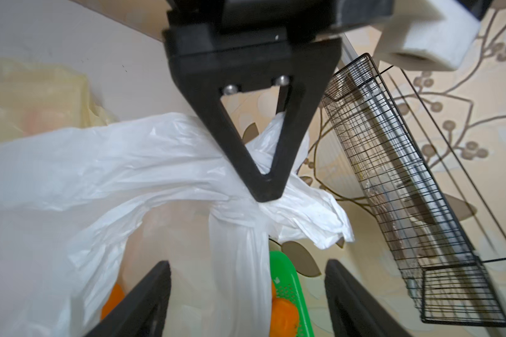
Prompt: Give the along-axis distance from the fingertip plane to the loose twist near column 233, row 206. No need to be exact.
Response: approximately 4 cm

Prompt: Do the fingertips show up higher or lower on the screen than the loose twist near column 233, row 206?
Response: lower

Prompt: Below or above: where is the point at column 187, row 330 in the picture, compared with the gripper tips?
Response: below

